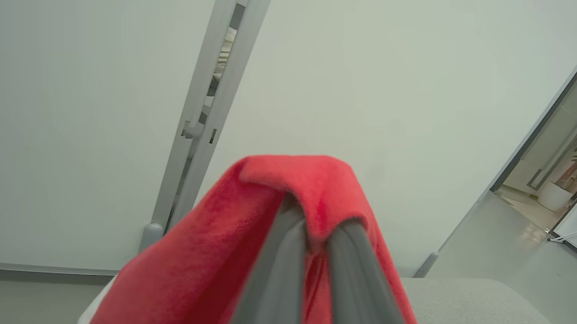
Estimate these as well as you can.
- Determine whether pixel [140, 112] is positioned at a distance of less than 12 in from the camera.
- No.
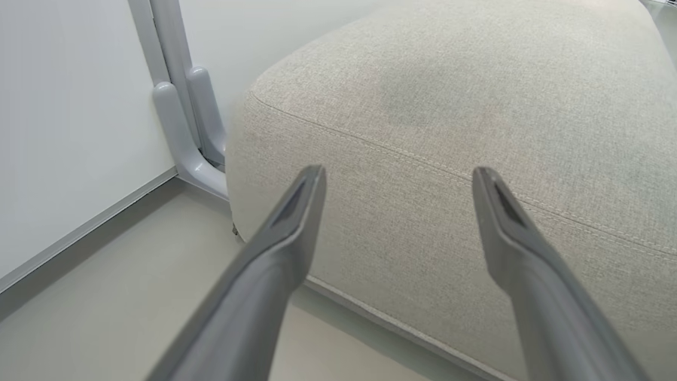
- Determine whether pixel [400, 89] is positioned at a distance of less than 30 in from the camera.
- Yes.
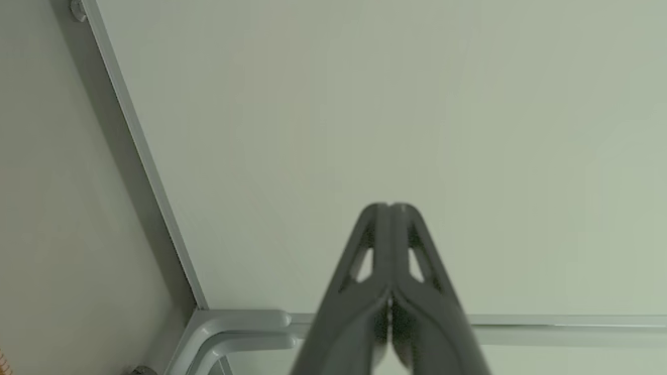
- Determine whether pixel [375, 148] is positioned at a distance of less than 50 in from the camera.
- Yes.
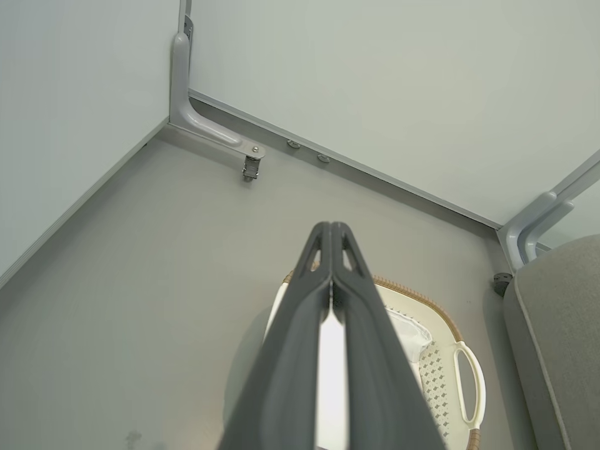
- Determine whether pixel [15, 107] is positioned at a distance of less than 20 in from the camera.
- Yes.
